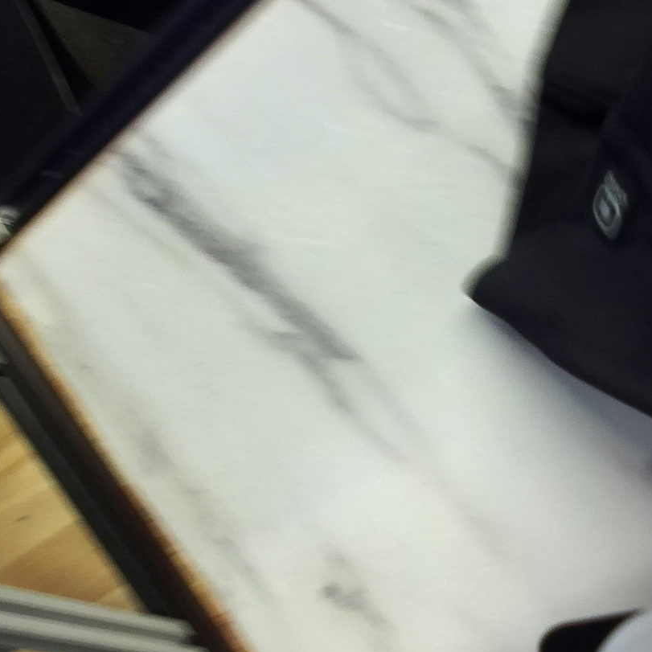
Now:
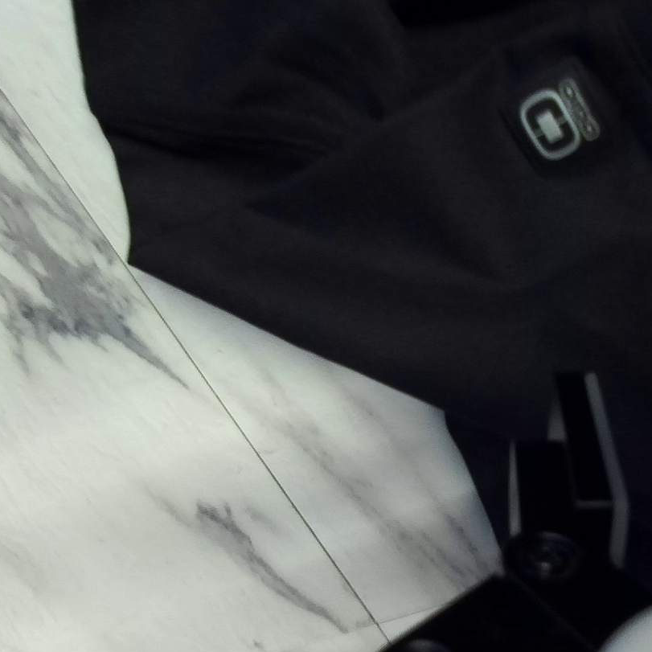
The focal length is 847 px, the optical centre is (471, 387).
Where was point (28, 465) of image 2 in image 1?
[510, 437]
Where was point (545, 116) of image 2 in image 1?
moved
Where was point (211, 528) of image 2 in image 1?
out of view
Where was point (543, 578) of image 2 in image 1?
on the gripper
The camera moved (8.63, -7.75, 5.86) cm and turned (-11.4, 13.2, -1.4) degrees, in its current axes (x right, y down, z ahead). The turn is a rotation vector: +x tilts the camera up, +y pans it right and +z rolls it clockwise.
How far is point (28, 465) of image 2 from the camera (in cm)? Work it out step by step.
In image 1: (510, 437)
Lens distortion: small
With the camera's turn undone = (510, 437) rotated by (11.4, -13.2, 1.4) degrees = (313, 265)
Shift in x = 313 - 28 = 285 px
Pixels from centre = 313 - 471 = -158 px
Depth = (focal length * move right - pixels from centre * move ahead) / shift = (847 * 8.63 - (-158) * 5.86) / 285 = (7309.61 - (-925.88)) / 285 = 8235.49 / 285 = 28.9 cm
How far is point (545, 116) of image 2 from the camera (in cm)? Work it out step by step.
In image 1: it moved, so can't triangulate
Estimated depth ≈ 20.0 cm
